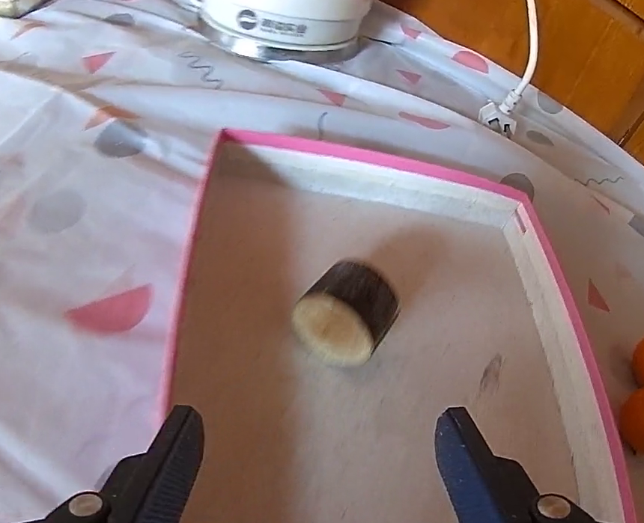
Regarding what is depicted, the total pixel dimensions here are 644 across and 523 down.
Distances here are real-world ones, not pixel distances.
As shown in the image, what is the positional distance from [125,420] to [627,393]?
276 millimetres

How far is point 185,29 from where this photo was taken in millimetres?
358

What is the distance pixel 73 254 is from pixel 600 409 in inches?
10.11

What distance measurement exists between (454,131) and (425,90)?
0.111 meters

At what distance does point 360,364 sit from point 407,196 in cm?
11.2

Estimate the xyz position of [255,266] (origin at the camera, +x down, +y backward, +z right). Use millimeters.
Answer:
(2, -210, -30)

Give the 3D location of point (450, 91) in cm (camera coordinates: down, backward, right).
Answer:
(-16.0, -39.8, 11.9)

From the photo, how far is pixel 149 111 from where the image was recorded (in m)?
0.263

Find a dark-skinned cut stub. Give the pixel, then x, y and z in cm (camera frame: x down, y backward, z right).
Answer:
[347,311], at (1.9, -17.2, 0.9)

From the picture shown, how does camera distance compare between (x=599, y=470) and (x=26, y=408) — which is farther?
(x=599, y=470)

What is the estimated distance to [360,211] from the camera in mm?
253

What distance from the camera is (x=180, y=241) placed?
0.213 metres

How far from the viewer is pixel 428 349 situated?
0.206 metres

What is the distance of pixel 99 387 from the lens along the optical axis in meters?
0.156

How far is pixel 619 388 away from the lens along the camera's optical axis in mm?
233

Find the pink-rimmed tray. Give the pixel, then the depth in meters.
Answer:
(576, 341), 0.204 meters

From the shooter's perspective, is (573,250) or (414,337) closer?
(414,337)

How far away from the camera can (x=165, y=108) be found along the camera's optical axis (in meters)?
0.268
